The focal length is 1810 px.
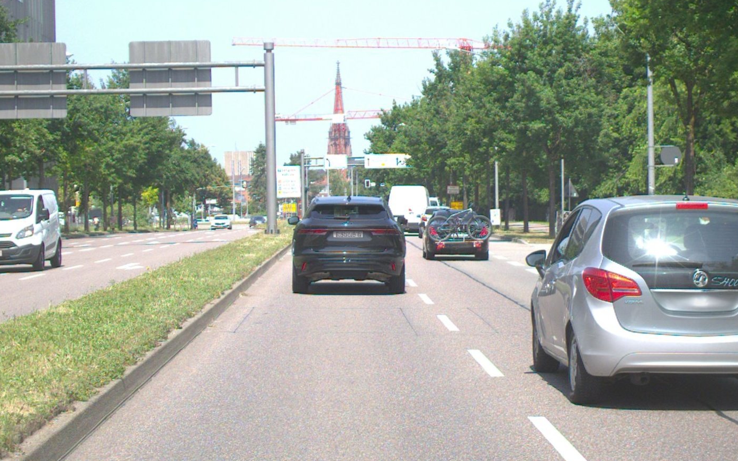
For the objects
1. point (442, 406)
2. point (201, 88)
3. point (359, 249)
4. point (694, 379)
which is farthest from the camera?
point (201, 88)

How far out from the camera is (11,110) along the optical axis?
72950mm

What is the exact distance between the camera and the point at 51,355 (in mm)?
14844

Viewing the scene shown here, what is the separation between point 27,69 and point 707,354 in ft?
207

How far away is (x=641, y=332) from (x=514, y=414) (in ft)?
3.72

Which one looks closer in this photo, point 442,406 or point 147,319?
point 442,406

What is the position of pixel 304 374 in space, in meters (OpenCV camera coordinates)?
(-0.57, 1.26, 16.05)

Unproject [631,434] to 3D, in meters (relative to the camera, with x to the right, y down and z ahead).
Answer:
(1.74, 1.35, 12.01)

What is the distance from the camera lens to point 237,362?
1728 cm

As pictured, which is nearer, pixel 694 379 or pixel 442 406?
pixel 694 379

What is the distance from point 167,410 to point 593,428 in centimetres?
310

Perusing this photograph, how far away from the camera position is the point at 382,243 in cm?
2954

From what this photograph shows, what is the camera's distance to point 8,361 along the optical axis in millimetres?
13945

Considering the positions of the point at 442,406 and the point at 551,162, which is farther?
the point at 551,162

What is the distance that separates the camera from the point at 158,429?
40.0 feet

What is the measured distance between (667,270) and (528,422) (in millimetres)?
1431

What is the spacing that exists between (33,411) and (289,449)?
1.58 m

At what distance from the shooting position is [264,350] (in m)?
18.7

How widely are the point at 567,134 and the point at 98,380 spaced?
65.1 m

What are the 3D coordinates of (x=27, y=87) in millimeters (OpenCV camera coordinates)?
(-13705, -5724, 72832)

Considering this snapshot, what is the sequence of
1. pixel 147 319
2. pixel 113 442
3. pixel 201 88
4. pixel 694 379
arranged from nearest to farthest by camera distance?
1. pixel 113 442
2. pixel 694 379
3. pixel 147 319
4. pixel 201 88

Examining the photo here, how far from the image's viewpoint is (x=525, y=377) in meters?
15.9

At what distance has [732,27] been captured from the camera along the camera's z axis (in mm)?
37115
